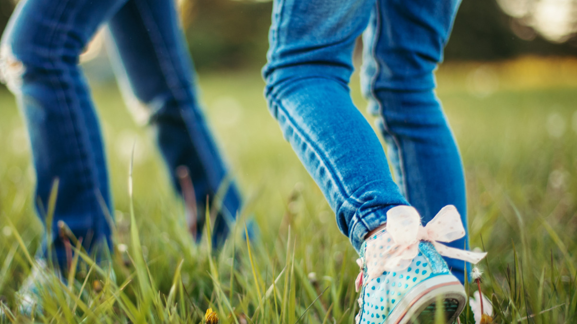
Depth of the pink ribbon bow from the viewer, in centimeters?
50.2

